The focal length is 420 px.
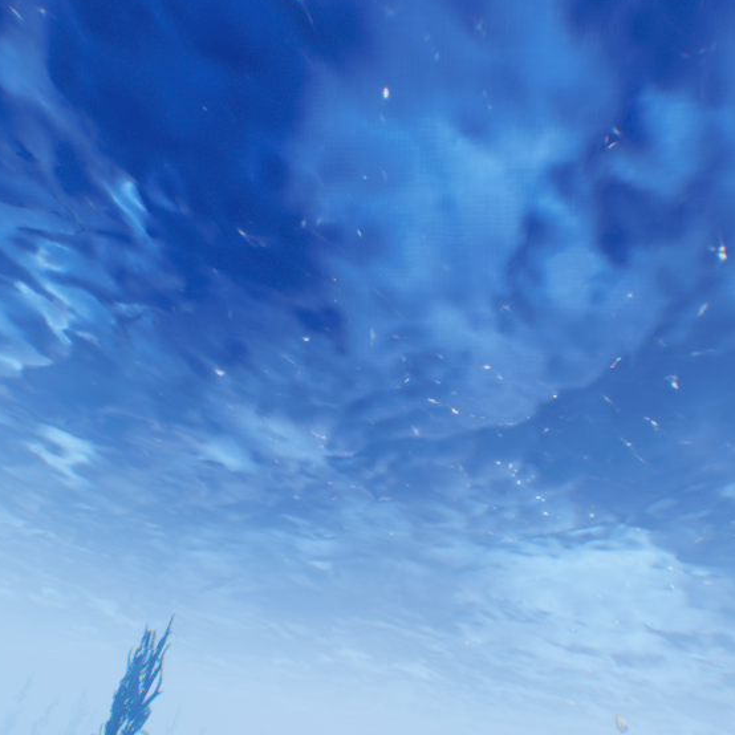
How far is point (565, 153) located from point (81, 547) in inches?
1067

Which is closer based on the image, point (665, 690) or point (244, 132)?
point (244, 132)

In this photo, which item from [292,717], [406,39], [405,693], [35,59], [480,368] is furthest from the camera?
[292,717]

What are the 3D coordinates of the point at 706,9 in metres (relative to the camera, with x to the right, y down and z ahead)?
(3.71, -3.93, 4.95)

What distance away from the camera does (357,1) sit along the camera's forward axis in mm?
5180

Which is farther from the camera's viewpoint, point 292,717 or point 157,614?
point 292,717

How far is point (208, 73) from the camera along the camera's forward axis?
5857 millimetres

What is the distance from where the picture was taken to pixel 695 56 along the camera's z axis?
5.24 metres

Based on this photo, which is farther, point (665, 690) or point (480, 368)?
point (665, 690)

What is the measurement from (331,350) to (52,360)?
771cm

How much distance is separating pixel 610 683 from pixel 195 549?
82.0 ft

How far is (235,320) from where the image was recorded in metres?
9.02

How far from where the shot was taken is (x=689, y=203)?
6377 mm

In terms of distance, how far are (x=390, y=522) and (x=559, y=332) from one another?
9.27 metres

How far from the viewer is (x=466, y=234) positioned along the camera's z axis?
23.2 ft

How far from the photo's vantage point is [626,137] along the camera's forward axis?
5.88 meters

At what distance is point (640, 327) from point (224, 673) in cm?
5674

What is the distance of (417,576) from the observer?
58.6ft

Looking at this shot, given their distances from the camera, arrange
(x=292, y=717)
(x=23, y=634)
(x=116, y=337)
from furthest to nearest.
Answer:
(x=292, y=717) → (x=23, y=634) → (x=116, y=337)

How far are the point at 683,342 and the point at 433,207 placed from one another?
5.29 m

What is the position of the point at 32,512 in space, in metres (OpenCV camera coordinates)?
(-15.93, 6.89, 19.19)

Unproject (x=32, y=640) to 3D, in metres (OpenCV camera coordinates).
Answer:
(-44.22, 35.93, 53.03)

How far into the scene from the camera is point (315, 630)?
88.5 ft
